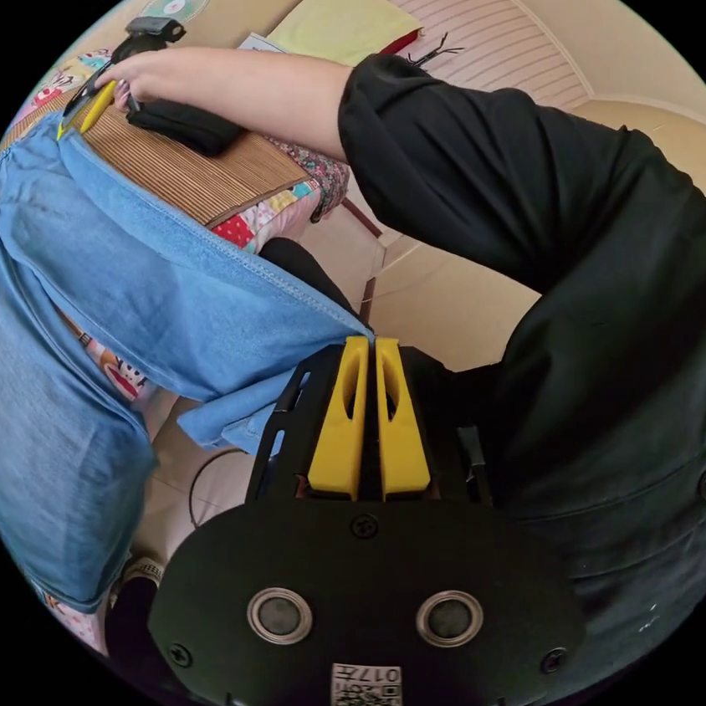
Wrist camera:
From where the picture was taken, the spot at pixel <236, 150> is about 0.417 meters away.
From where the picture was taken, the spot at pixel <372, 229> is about 2.244 meters away.
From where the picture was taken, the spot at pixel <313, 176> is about 0.614 meters away.
